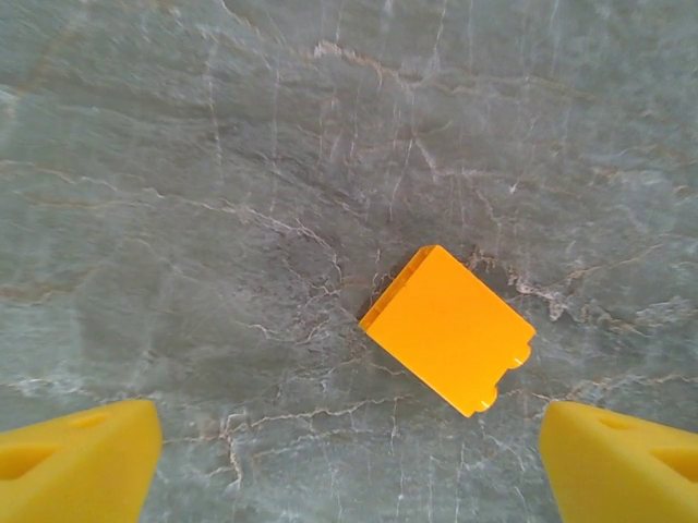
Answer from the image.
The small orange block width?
4.0 centimeters.
